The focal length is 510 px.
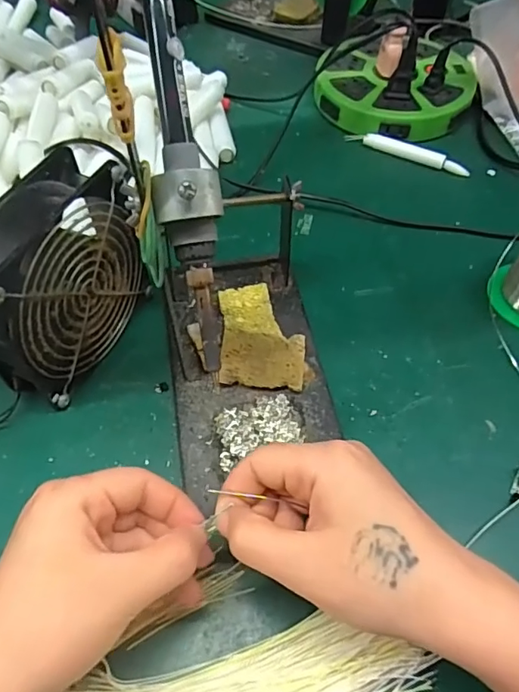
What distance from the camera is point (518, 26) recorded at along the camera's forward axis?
46.8cm

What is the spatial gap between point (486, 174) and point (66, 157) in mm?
364

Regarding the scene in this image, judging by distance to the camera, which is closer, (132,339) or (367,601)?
(367,601)

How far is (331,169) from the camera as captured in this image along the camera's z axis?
47.5 centimetres

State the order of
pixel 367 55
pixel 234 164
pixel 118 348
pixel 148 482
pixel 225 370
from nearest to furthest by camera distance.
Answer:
1. pixel 148 482
2. pixel 225 370
3. pixel 118 348
4. pixel 234 164
5. pixel 367 55

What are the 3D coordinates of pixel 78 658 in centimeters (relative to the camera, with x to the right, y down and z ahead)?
(-7.0, 12.0, 19.5)

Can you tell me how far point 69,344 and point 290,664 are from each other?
216 mm

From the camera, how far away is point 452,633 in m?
0.194

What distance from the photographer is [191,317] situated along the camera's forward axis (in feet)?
1.196

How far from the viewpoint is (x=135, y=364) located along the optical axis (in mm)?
356

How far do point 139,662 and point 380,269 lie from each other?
1.012 ft

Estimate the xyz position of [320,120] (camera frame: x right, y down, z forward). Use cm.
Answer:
(6.1, -22.4, 50.4)

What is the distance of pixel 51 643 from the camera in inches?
7.44

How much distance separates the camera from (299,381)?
327 millimetres

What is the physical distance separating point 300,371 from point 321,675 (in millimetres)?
166

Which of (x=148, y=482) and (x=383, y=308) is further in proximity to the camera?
(x=383, y=308)

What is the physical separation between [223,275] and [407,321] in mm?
143

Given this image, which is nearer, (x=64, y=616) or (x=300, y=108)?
(x=64, y=616)

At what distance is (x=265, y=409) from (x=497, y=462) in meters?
0.147

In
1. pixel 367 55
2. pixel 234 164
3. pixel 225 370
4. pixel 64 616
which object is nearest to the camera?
pixel 64 616

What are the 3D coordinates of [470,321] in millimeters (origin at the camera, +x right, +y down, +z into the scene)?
(157, -18, 375)

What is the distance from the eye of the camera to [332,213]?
1.450 ft

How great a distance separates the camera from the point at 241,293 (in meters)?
0.368
